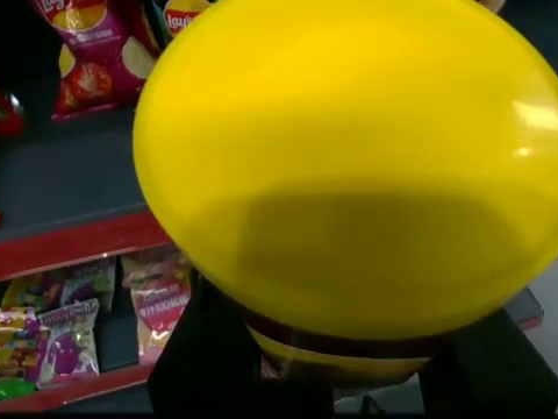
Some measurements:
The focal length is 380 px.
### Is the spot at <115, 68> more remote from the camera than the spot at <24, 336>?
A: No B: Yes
A

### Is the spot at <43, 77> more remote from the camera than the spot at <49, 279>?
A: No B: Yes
A

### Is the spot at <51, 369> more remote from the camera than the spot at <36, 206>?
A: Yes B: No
A

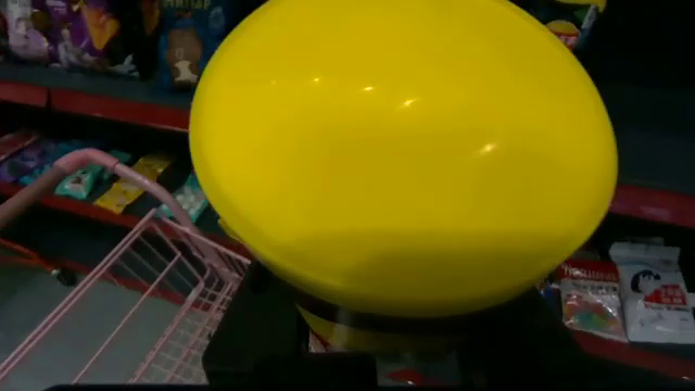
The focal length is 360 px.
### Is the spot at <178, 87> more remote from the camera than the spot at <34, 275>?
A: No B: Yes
A

